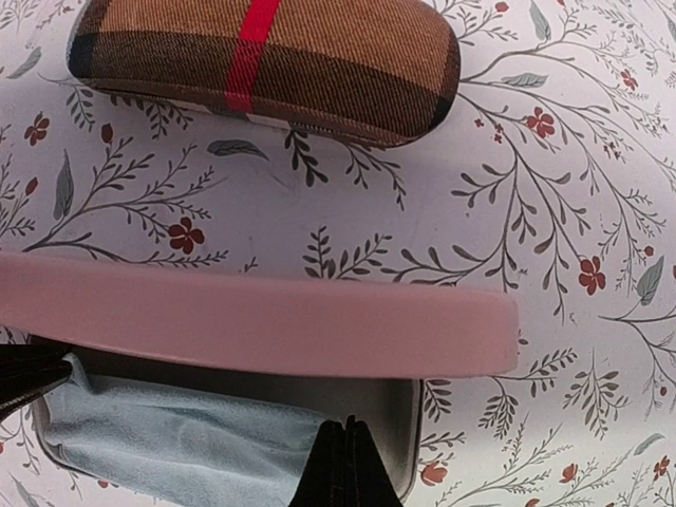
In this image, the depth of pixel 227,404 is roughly eleven centimetres.
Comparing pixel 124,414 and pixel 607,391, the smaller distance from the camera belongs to pixel 124,414.
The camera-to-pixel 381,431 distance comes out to thirteen centimetres.
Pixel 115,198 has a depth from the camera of thirteen centimetres.
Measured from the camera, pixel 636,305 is fourteen centimetres away.
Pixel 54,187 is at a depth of thirteen centimetres.
